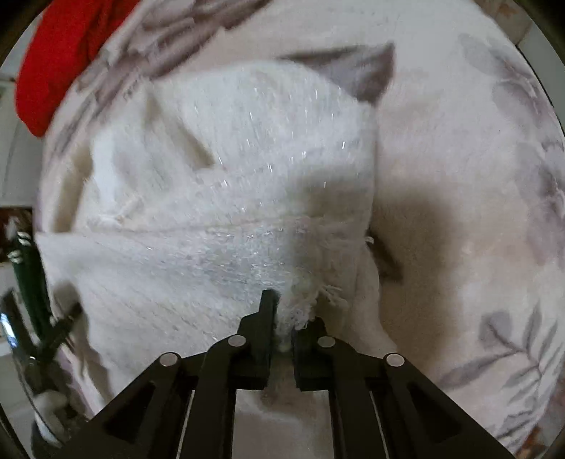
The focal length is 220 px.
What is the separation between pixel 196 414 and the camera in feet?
0.132

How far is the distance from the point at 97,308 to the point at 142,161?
134 millimetres

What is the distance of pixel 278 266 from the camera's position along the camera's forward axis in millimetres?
105

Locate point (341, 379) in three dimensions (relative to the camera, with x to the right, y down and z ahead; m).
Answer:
(0.019, 0.048, 0.057)

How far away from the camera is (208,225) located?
0.382ft

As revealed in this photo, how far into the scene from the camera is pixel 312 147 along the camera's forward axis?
4.27 inches

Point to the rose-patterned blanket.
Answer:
(465, 184)

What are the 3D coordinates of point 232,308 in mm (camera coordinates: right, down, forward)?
(-26, 42, 109)

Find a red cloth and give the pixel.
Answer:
(58, 58)

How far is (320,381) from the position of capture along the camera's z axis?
2.53 inches

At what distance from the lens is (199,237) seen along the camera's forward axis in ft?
0.381

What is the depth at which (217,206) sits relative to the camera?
11.7 centimetres

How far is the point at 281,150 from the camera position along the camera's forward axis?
113 millimetres

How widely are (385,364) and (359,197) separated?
0.079 m

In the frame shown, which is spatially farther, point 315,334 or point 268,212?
point 268,212

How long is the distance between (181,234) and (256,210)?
48mm

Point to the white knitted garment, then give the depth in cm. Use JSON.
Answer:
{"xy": [220, 170], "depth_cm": 12.0}

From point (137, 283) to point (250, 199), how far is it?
10.0cm

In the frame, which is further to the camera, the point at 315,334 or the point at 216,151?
the point at 216,151
